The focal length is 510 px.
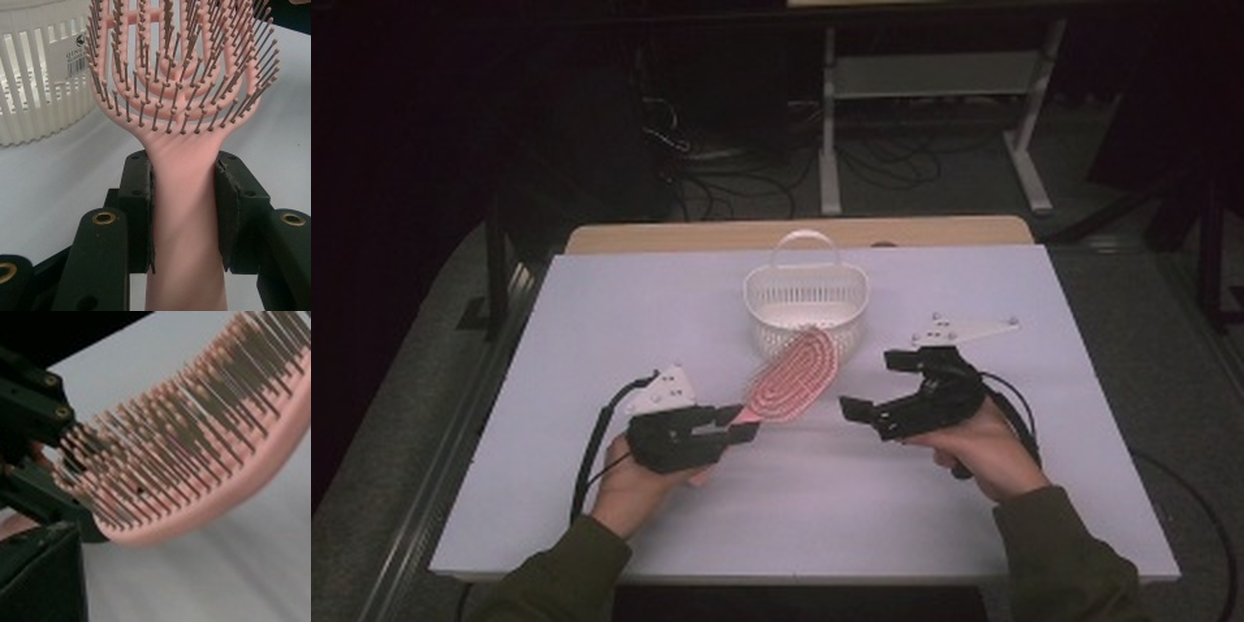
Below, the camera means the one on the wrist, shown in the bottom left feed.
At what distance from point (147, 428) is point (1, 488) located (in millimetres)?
68

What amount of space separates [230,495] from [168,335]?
40.1cm

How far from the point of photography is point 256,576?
0.808ft

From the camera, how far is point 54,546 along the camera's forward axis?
7.4 centimetres

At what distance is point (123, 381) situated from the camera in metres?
0.462

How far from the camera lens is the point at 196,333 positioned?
478 millimetres

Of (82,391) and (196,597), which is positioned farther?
(82,391)

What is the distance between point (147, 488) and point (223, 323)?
34.7 centimetres

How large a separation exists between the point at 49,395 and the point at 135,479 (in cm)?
9.4

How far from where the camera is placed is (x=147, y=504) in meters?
0.156

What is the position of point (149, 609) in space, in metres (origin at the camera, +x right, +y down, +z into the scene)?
(-0.002, 0.073, 0.263)

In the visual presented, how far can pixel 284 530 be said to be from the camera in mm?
261

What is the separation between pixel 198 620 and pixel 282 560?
5.1 centimetres

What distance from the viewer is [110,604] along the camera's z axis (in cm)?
27.7

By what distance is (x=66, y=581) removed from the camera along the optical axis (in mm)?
76

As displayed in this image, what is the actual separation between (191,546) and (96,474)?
10.7 cm

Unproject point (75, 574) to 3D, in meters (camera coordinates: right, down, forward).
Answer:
(-0.011, 0.016, 0.078)

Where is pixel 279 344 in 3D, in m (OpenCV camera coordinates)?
(0.030, -0.029, 0.120)

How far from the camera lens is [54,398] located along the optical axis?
247 millimetres
